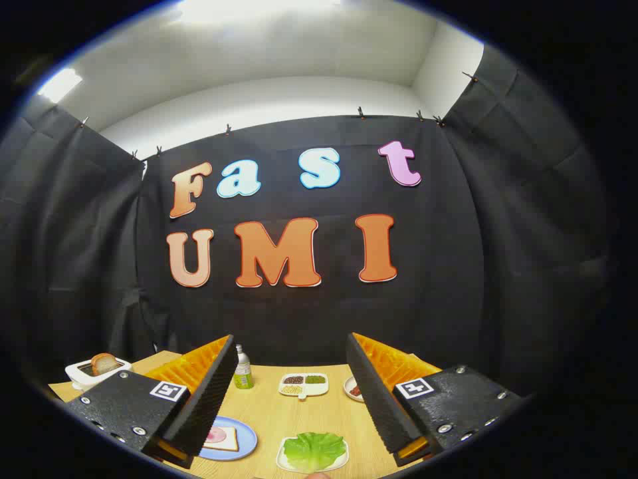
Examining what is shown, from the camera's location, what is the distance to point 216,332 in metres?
0.871

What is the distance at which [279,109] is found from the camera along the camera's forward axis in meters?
1.177

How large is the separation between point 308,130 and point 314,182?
394mm

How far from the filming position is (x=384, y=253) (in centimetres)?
88.2

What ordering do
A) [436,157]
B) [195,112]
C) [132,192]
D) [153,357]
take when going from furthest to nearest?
[195,112], [132,192], [436,157], [153,357]

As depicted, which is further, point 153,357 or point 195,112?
point 195,112

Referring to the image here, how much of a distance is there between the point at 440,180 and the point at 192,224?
4.237 ft

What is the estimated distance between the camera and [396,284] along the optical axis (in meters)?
0.854

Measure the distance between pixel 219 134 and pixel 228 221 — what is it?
702mm

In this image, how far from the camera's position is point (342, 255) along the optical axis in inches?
35.12

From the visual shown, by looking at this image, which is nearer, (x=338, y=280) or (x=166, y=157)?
(x=338, y=280)

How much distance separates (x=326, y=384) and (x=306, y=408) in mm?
140

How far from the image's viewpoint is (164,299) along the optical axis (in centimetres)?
93.9

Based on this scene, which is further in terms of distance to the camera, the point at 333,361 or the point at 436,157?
the point at 436,157

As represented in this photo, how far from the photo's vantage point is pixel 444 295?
2.705 ft

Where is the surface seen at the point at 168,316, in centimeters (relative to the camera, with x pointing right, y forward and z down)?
(-83.3, 93.6, 49.4)

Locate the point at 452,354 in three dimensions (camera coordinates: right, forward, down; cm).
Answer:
(67.0, 75.8, 61.4)

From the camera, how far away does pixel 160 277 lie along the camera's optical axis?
961 mm

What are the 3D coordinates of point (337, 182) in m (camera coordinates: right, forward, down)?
(0.090, 0.963, -0.296)

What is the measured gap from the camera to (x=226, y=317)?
2.887 ft

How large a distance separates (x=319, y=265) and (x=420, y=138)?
0.962m

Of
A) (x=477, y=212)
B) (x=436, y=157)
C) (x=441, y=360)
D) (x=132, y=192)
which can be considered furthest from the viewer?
(x=132, y=192)

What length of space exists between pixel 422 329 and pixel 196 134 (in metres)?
1.874
